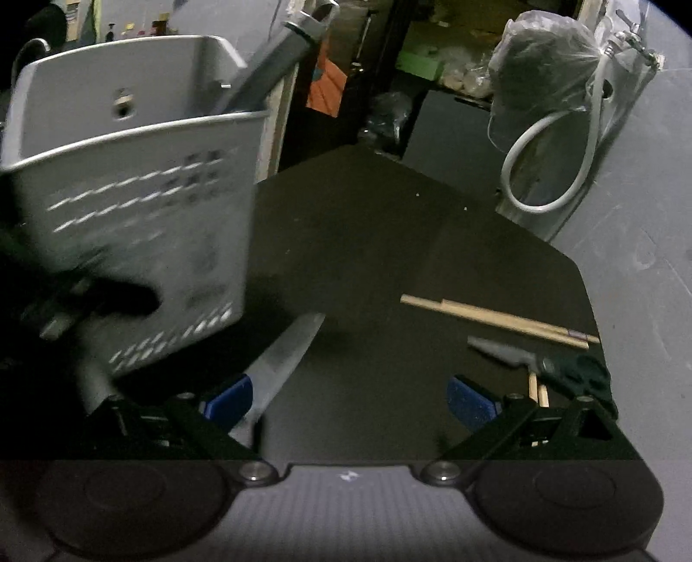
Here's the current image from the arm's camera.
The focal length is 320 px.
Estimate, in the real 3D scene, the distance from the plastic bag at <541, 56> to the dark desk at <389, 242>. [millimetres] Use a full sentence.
The distance separating the plastic bag at <541, 56> and the dark desk at <389, 242> is roughly 472 mm.
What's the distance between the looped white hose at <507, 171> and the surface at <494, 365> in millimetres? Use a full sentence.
Measured in 3D, the distance from the looped white hose at <507, 171> to the surface at <494, 365> is 495 mm.
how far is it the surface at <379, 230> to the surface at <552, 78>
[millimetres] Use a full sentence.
A straight line from the surface at <379, 230> to the surface at <552, 78> would be 474 mm long.
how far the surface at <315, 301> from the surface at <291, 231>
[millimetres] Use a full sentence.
The Euclidean distance from the surface at <315, 301> to the surface at <291, 231> measures 97 mm.
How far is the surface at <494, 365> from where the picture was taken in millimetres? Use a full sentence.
Looking through the camera, the surface at <494, 365> is about 251 mm away.
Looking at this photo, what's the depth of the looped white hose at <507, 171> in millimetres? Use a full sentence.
From the lens, the looped white hose at <507, 171> is about 569 mm away.
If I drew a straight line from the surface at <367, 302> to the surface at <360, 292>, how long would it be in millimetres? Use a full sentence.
The surface at <367, 302> and the surface at <360, 292> sit about 12 mm from each other.
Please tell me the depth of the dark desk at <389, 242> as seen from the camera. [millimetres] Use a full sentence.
The dark desk at <389, 242> appears at a camera distance of 340 mm.
